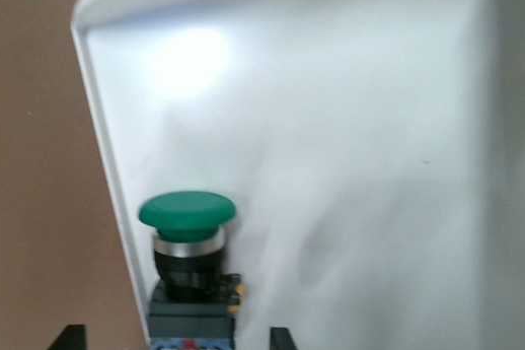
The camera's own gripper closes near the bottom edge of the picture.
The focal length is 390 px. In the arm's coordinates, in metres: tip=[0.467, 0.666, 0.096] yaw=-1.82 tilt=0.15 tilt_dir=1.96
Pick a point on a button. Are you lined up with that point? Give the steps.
Button: at (190, 286)
Where the gripper would land: (196, 292)
Gap right in the image ≈ -0.004 m
Gap up in the image ≈ 0.004 m
Image right, in the arm's axes = (cos(yaw), sin(yaw)) = (cos(-1.82), sin(-1.82)) = (-0.247, -0.969)
Image up, in the arm's axes = (-sin(yaw), cos(yaw)) = (0.969, -0.247)
Move = gap right × image right + gap up × image up = -0.004 × (-0.247, -0.969) + 0.004 × (0.969, -0.247) = (0.005, 0.003) m
Target = tip + move = (0.467, 0.666) + (0.005, 0.003) = (0.472, 0.669) m
Length of the move = √(0.005² + 0.003²) = 0.006 m
Lined up (within 0.02 m)? 0.006 < 0.02, so yes
